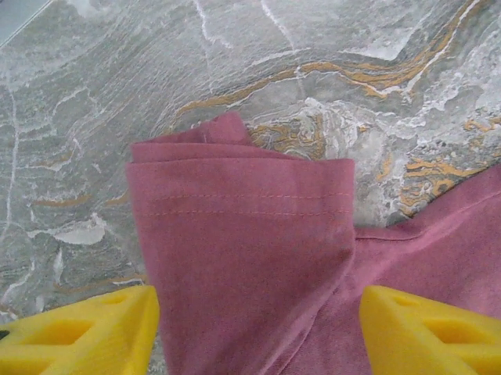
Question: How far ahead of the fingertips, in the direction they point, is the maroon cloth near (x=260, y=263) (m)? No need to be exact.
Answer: 0.03 metres.

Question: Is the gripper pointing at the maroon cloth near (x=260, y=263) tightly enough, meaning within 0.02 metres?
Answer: Yep.

